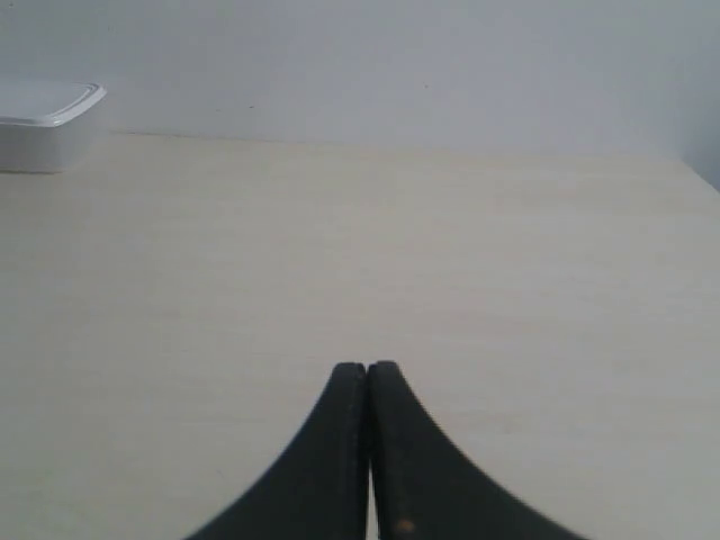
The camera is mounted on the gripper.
Which is farther away in this picture, the point at (62,451) or the white container @ (46,124)? It would be the white container @ (46,124).
Estimate depth: the point at (700,288). Somewhere near 18.6 in.
depth of the point at (72,396) It's about 13.1 in away.
